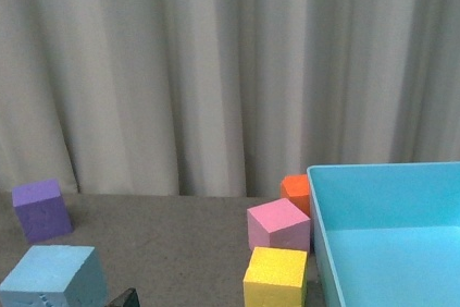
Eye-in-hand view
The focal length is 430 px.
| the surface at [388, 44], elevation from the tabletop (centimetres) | 24 |
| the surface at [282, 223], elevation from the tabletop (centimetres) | 7 |
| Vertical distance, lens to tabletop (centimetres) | 35 |
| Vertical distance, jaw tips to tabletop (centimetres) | 28 |
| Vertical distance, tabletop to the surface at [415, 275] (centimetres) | 0 |
